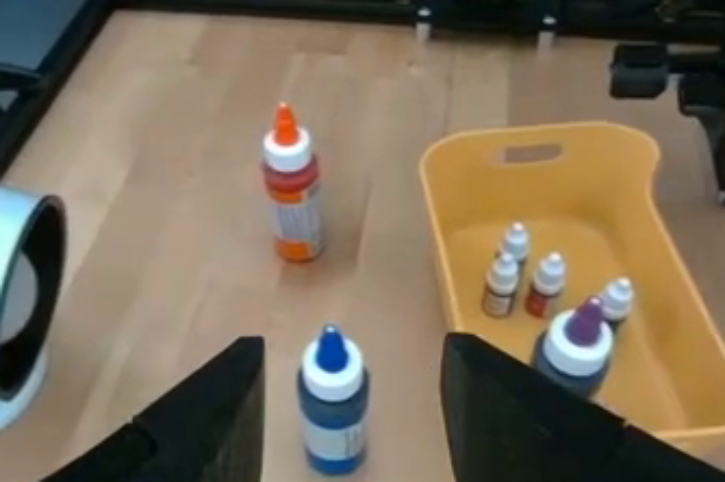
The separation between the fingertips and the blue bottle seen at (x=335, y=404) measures 21.8cm.
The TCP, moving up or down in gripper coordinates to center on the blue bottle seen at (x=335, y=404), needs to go 12.2cm down.
